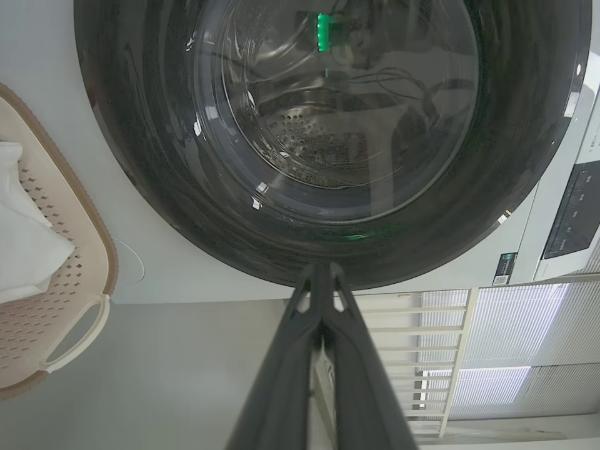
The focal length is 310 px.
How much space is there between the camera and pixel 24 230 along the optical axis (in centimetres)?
33.4

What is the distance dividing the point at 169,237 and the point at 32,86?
250 mm

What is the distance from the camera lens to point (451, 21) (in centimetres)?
29.1

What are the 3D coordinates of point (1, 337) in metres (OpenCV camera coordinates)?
(-0.368, 0.139, 0.385)

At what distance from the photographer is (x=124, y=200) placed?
447mm

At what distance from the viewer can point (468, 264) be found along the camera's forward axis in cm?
40.0

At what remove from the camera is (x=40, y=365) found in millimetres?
358

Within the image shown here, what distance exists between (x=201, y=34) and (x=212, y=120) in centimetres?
8.9

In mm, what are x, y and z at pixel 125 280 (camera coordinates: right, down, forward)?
(-289, 93, 527)

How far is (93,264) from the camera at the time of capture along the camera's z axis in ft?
1.469

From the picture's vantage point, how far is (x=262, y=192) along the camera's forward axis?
428 mm

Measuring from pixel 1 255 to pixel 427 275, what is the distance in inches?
19.55

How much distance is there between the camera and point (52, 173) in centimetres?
38.7

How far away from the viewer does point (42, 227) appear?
1.141 feet

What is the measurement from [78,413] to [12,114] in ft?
1.628

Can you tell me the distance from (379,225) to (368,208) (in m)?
0.029

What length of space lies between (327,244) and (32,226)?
0.342 meters

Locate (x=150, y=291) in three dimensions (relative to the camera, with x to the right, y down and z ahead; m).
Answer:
(-0.250, 0.112, 0.528)
